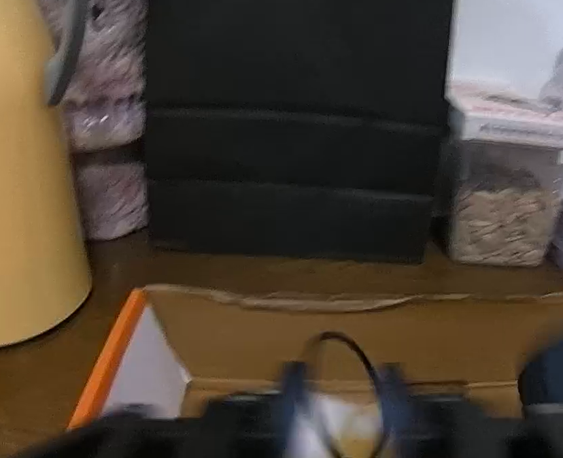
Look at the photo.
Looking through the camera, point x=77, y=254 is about 0.368 metres away.
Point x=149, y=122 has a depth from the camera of 0.420 metres.
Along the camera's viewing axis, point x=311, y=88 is 0.396 metres out.
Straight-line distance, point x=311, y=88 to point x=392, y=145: 0.080 metres.
